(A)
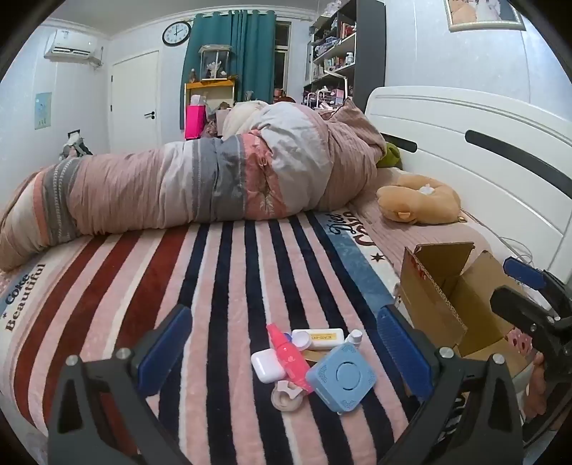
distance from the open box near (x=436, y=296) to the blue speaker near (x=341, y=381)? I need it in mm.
156 mm
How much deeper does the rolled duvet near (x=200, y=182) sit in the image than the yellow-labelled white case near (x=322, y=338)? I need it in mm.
224 mm
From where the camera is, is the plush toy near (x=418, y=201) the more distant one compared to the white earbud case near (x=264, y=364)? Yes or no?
Yes
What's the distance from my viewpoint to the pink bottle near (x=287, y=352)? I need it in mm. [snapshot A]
275 mm
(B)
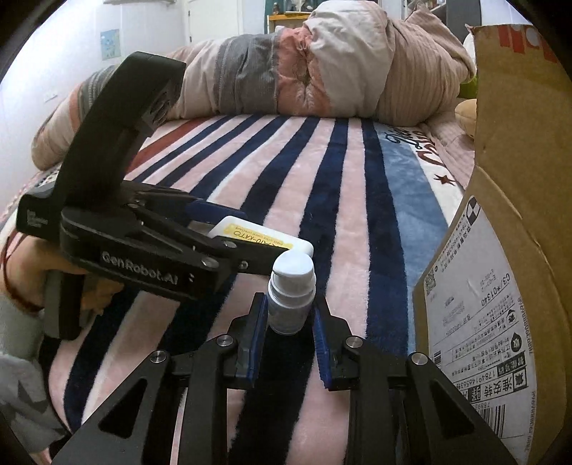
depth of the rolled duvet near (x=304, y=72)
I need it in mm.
386 mm
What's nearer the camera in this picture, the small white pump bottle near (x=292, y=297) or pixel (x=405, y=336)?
The small white pump bottle near (x=292, y=297)
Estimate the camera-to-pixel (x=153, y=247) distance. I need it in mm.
79 mm
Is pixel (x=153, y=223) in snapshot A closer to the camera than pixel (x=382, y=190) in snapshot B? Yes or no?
No
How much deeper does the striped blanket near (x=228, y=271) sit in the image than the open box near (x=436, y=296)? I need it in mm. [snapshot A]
275 mm
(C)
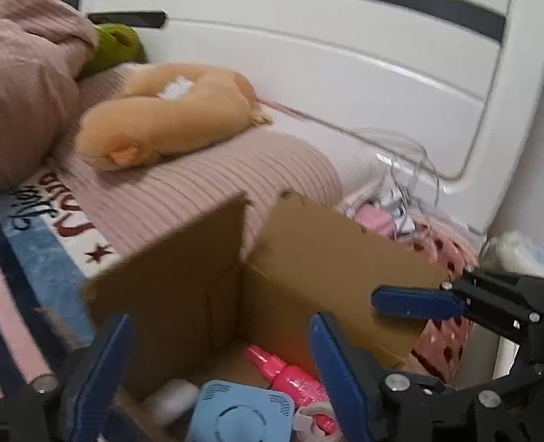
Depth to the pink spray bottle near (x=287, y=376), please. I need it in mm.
276 mm
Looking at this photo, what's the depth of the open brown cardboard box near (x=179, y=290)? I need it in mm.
223 mm
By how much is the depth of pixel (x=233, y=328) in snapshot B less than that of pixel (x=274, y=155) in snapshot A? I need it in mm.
487 mm
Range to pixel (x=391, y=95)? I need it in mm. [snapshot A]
987 mm
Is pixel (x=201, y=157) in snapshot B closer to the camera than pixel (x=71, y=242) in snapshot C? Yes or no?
Yes
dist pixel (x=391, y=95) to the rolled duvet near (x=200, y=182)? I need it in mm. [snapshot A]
1218 mm
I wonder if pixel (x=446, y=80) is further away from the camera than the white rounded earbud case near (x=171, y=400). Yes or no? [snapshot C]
Yes
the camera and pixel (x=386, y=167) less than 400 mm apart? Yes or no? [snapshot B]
Yes
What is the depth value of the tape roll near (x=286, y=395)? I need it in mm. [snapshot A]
245 mm
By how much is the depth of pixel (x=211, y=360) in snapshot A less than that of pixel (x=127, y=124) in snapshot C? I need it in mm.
127 mm
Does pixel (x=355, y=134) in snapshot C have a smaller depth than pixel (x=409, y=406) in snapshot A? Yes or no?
No
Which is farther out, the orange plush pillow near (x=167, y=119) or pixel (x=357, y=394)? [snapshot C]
The orange plush pillow near (x=167, y=119)
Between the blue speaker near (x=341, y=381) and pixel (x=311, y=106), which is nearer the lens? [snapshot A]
The blue speaker near (x=341, y=381)
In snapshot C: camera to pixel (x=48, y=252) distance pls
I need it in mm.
389 mm
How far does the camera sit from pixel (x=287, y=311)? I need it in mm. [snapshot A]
386 mm
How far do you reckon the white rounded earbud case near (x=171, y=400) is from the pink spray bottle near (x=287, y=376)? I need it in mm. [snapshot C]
102 mm
